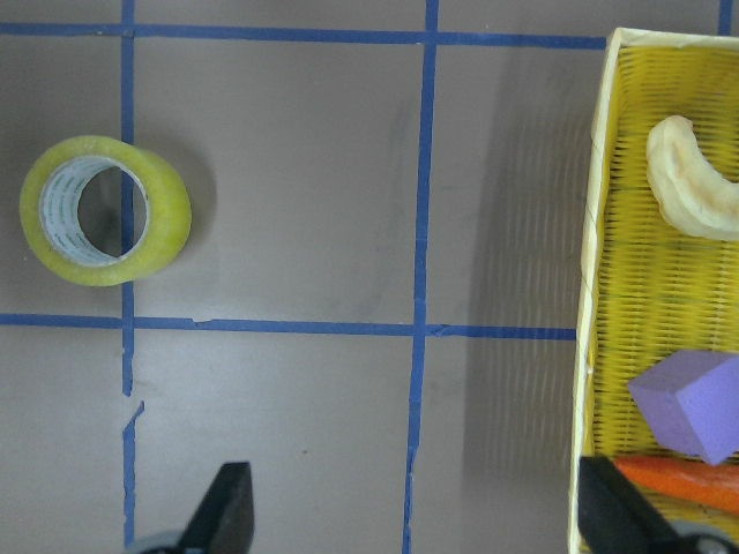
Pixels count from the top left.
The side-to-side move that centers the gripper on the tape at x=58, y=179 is 245mm left.
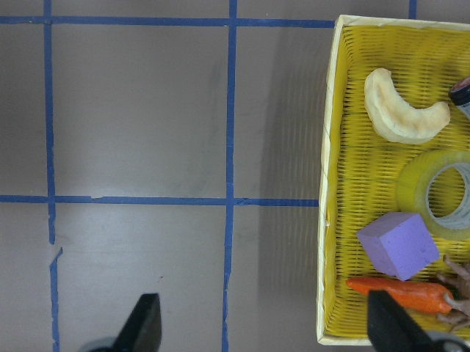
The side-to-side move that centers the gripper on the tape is 204mm right.
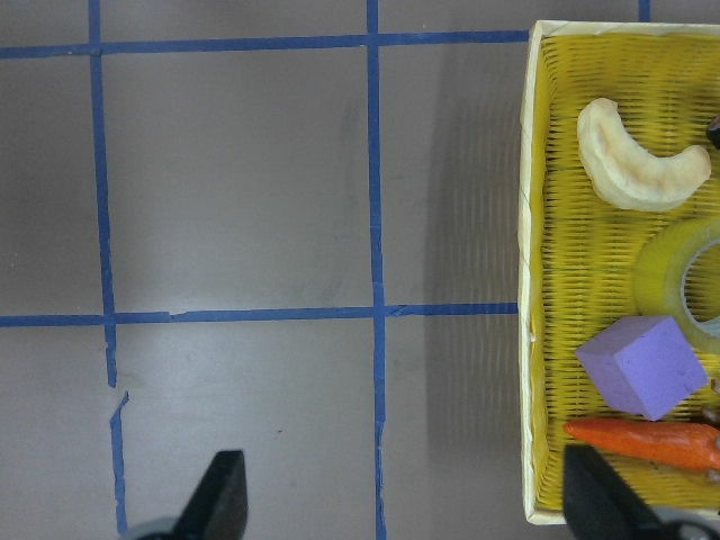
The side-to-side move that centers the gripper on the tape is 226mm right.
